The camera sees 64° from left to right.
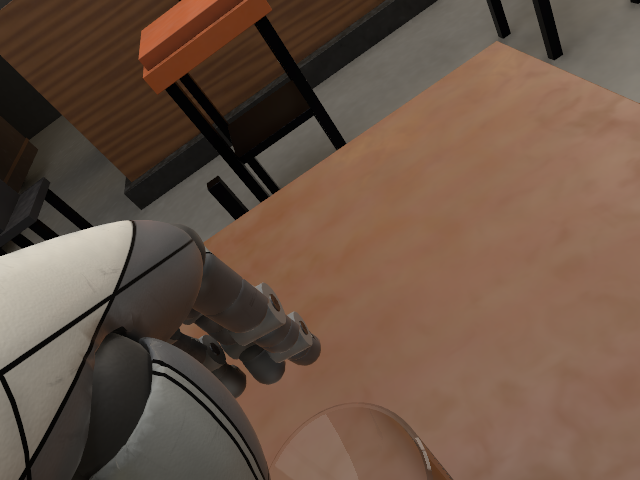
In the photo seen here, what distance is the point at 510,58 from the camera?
49.7cm

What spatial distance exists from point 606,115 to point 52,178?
4.447 m

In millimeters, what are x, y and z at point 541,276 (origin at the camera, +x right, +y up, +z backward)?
(141, -23, -322)

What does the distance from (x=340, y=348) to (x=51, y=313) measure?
308mm

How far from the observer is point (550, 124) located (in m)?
0.408

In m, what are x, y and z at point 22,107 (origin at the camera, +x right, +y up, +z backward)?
(-3.219, 1.434, -5.497)

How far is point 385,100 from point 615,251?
1.946m

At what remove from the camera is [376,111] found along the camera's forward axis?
2.135 m

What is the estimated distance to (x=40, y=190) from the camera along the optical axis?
2312 mm

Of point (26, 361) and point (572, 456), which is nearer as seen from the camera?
point (26, 361)

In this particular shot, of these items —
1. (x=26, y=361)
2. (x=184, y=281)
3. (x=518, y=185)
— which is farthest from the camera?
(x=518, y=185)

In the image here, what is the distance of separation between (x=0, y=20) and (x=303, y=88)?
1.521 meters

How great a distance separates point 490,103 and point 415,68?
1860 mm

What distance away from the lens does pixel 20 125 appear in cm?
559.1

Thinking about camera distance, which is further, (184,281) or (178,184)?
(178,184)

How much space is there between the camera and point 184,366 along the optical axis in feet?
0.287

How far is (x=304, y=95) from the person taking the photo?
1.576 metres

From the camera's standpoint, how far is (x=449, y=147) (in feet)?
1.495

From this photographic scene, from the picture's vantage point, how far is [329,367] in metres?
0.363

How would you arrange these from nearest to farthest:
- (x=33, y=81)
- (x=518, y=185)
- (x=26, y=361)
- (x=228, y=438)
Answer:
1. (x=26, y=361)
2. (x=228, y=438)
3. (x=518, y=185)
4. (x=33, y=81)

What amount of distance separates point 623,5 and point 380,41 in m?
1.126

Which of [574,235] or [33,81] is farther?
[33,81]

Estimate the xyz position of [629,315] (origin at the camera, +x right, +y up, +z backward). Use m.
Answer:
(0.170, -0.041, -0.279)
